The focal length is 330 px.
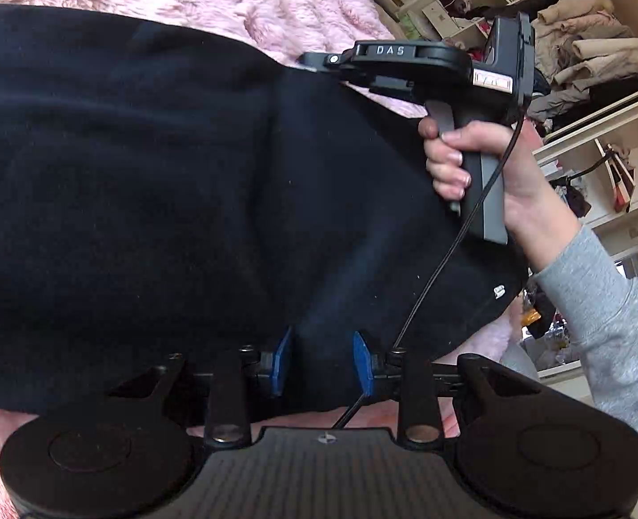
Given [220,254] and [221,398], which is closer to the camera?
[221,398]

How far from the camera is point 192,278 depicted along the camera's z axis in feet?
0.39

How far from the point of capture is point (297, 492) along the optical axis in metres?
0.04

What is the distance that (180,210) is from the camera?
132mm

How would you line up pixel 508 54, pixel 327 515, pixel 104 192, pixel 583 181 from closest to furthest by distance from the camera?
1. pixel 327 515
2. pixel 104 192
3. pixel 508 54
4. pixel 583 181

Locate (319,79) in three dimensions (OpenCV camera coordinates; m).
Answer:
(-0.001, -0.146, 0.242)

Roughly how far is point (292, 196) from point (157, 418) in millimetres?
136

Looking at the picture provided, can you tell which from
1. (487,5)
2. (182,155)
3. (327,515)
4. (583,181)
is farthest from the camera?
(487,5)

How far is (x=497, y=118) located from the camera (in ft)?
0.67

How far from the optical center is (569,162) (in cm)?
149.0

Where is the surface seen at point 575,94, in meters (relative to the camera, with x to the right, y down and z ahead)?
(1.504, -0.973, 1.334)

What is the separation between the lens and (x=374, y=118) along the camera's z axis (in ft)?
0.85

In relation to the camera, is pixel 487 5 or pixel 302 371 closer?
pixel 302 371

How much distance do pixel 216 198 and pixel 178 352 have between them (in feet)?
0.23

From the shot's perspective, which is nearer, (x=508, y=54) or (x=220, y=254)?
(x=220, y=254)

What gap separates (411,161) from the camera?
0.26 m

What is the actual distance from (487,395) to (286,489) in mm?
52

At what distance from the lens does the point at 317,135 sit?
8.20 inches

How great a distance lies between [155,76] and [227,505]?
6.97 inches

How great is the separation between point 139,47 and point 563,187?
2182mm

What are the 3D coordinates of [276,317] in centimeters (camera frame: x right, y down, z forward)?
(-1.9, 2.6, 15.0)

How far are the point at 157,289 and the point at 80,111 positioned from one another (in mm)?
93

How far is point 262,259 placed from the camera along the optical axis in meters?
0.15
